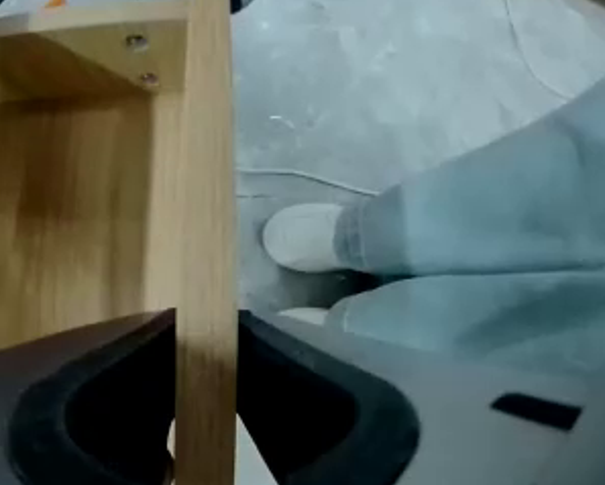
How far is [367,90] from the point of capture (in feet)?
2.00

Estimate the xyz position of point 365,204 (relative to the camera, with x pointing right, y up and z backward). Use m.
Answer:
(0.090, 0.052, -0.454)

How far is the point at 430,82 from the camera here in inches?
25.79

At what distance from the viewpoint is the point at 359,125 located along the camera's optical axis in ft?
1.94

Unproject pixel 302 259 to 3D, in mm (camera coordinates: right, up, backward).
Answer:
(0, -27, -492)

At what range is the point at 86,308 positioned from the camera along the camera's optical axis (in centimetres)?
12.7

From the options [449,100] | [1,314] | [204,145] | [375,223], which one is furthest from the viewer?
[449,100]

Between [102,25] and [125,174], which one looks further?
[125,174]

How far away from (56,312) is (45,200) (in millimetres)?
59

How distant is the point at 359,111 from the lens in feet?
1.96

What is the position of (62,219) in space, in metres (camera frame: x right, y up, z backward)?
(-0.118, 0.006, -0.123)

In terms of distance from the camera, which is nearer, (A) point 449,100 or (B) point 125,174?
(B) point 125,174

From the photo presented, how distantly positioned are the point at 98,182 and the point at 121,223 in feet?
0.08

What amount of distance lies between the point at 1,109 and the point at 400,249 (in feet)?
1.36

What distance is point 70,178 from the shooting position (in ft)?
0.41

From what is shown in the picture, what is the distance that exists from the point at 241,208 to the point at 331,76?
13.37 inches

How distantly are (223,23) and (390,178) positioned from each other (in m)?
0.54

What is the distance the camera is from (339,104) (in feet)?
1.93

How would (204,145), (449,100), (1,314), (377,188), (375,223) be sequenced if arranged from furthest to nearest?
(449,100) → (377,188) → (375,223) → (1,314) → (204,145)

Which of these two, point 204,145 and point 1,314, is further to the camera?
point 1,314

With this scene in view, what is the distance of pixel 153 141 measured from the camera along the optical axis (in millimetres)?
132

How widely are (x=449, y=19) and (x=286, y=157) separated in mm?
647

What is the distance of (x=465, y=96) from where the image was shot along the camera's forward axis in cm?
67.6
